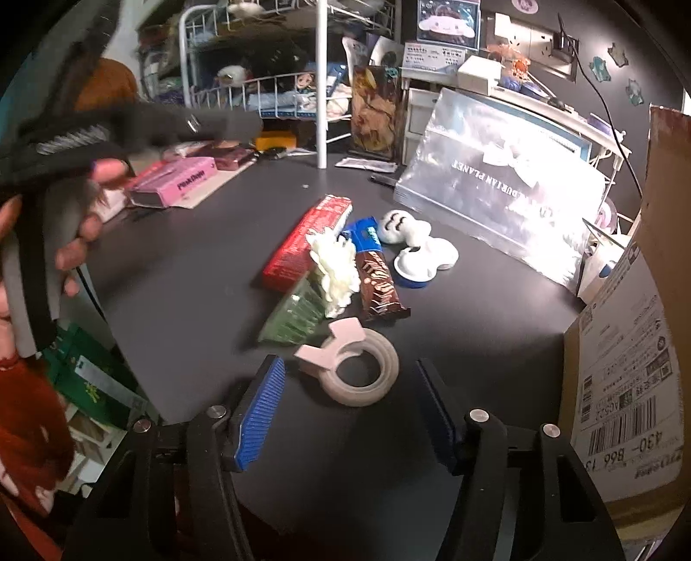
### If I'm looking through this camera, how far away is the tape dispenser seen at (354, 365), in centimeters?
~14.1 cm.

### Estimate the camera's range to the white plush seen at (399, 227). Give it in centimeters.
~20.6 cm.

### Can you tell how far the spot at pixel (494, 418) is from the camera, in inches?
~2.7 in.

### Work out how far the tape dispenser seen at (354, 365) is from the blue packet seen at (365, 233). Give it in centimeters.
~10.8 cm.

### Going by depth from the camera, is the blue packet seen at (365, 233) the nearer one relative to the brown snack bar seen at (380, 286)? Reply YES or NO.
NO.

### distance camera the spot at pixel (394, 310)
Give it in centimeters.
~15.3 cm.

